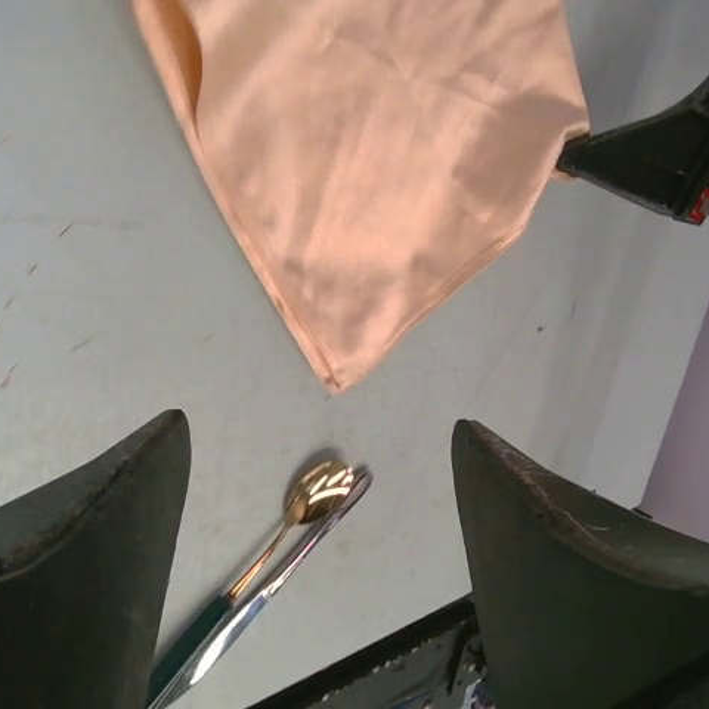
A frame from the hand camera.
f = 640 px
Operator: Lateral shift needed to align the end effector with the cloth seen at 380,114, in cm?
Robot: 3.0 cm right
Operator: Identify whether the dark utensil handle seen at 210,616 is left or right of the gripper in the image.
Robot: left
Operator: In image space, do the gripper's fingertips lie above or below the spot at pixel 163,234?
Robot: below
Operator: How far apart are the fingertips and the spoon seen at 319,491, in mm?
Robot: 240 mm
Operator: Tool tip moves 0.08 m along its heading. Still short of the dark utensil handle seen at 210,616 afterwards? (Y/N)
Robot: N
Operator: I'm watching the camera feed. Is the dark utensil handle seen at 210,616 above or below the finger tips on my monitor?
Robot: below
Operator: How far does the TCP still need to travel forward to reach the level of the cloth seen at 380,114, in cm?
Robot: 21.9 cm
